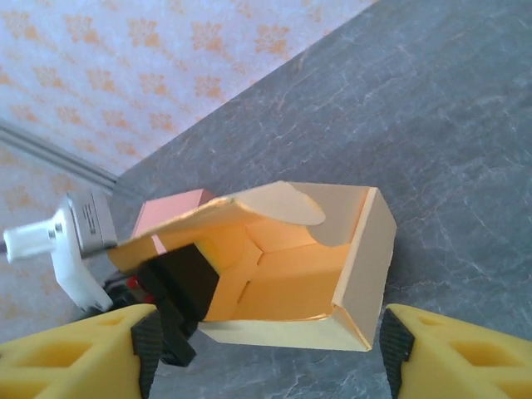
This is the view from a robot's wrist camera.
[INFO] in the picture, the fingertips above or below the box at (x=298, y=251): Below
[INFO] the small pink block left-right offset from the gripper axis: Left 0.158 meters
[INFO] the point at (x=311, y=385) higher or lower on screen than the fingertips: Lower
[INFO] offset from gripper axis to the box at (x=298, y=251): Right 0.026 meters; down 0.106 meters
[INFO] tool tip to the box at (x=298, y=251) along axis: 0.182 meters
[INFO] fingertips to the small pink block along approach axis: 0.336 meters
